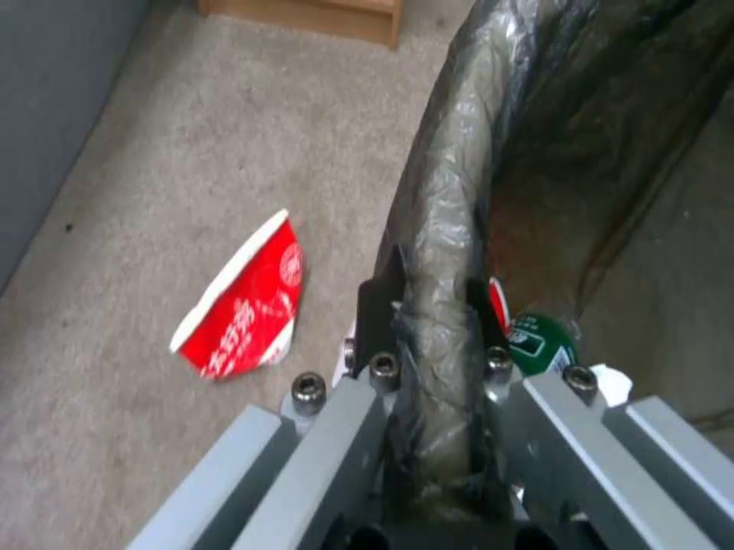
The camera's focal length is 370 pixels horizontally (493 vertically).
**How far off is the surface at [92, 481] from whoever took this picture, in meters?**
Approximately 0.375 m.

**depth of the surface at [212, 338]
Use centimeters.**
Approximately 39.9 cm.

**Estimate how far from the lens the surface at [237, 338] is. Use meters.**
Approximately 0.422 m.

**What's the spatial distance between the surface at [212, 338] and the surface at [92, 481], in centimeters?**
About 15.6 cm, straight-line.

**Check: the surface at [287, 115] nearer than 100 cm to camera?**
Yep.

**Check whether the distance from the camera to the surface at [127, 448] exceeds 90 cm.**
Nope.

